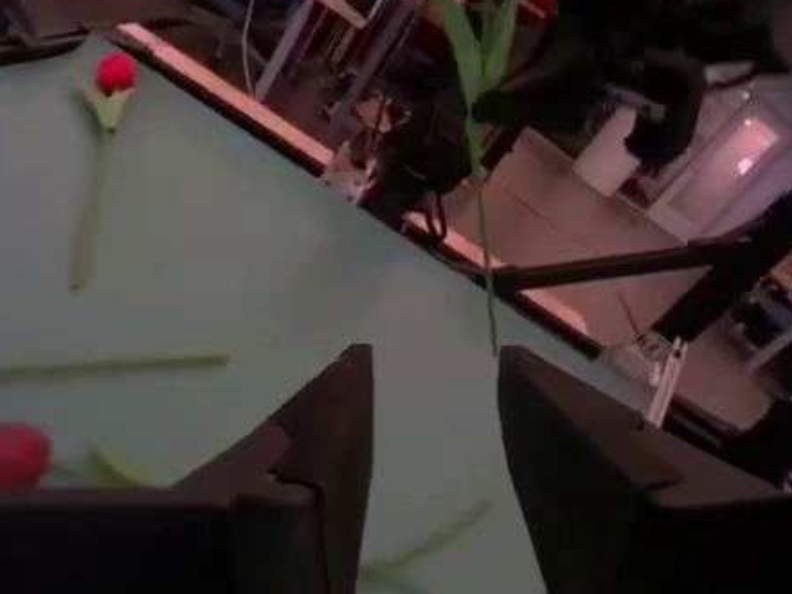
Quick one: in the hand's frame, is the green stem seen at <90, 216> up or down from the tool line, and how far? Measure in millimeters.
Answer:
down by 48mm
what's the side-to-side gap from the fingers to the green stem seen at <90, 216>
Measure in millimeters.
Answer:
left by 228mm
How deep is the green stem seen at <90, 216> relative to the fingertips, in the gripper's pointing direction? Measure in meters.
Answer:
0.313m
